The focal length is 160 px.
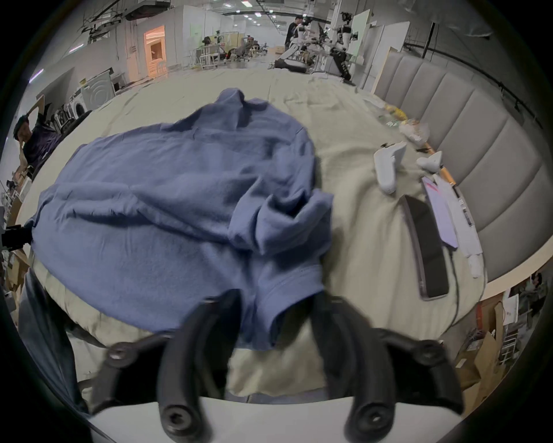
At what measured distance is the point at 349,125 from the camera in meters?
0.314

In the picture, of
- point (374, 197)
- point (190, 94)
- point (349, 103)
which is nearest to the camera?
point (374, 197)

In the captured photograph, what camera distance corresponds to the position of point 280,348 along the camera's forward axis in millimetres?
106

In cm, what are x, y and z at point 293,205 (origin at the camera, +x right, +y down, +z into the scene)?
(2.0, -2.0, 19.9)

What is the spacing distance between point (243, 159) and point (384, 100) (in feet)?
3.004

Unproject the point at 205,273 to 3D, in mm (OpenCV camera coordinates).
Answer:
(-83, 60, 171)

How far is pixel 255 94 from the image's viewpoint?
0.354 m

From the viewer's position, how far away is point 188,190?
20.2 cm

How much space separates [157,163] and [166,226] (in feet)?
0.519

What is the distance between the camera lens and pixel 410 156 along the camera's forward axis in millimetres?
307

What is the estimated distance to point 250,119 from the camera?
0.353 meters

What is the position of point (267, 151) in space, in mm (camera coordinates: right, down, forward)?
(-18, -133, 291)

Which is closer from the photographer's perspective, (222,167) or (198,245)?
(198,245)

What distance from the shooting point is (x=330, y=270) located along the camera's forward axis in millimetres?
145

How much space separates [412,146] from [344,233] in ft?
1.487

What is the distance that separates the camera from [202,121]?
31.2 centimetres

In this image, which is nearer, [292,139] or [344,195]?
[344,195]

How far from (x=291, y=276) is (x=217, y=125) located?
28.7cm

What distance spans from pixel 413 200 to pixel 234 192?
0.922 ft

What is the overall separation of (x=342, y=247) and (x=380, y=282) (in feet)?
0.190

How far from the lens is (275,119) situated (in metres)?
0.350

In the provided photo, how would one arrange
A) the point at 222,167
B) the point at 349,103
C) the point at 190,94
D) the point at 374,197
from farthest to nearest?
the point at 349,103 > the point at 190,94 > the point at 222,167 > the point at 374,197

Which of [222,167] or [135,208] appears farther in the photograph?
[222,167]
